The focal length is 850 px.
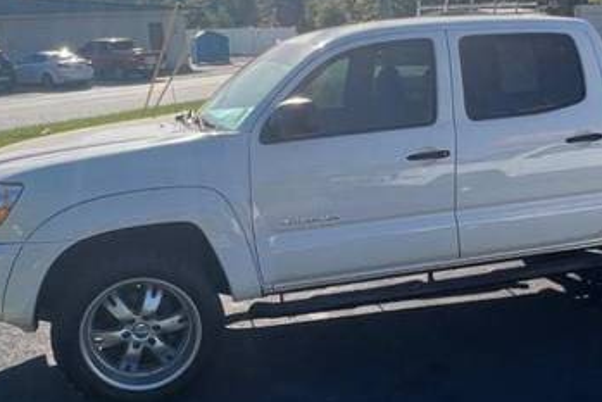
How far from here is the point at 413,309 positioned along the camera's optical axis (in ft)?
19.1

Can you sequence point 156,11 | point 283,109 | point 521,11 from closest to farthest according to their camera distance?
point 283,109 → point 521,11 → point 156,11

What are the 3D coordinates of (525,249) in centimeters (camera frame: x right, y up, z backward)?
(133, -28, -497)

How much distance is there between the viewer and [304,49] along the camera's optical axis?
192 inches

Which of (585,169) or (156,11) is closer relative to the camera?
(585,169)

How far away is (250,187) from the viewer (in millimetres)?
4479

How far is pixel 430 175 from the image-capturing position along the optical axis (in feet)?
15.3

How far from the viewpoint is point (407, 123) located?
468cm

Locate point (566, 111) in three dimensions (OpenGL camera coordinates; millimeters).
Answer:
(1540, 521, -4885)

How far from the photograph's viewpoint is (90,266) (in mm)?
4418

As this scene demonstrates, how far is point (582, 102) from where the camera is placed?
16.2 ft

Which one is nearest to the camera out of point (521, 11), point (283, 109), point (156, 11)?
point (283, 109)

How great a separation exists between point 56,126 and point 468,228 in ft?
45.7

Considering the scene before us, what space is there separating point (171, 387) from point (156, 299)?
478mm

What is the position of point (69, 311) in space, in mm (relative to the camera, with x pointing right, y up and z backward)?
(-1164, -560, -4378)

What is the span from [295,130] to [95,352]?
1563mm

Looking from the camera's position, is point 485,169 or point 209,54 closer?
point 485,169

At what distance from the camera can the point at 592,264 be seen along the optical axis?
506 centimetres

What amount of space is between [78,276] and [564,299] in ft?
10.8

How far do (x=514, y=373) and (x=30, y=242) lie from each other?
2.66 metres

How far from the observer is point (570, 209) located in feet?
16.2

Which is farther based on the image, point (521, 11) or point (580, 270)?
point (521, 11)

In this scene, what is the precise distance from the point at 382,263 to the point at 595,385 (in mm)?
1330
